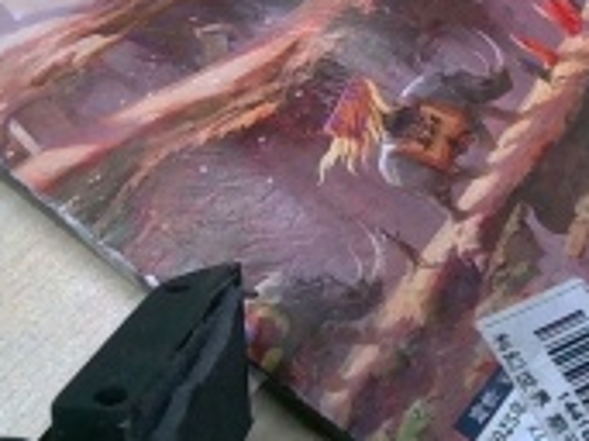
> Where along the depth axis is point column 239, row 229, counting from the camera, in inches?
4.8 in
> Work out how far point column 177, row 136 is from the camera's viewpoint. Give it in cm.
13.2 cm
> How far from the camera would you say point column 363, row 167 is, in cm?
12.8 cm
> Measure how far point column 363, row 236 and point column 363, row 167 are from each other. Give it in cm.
1.4 cm
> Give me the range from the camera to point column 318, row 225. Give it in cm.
12.1 cm
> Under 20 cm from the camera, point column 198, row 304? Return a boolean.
True
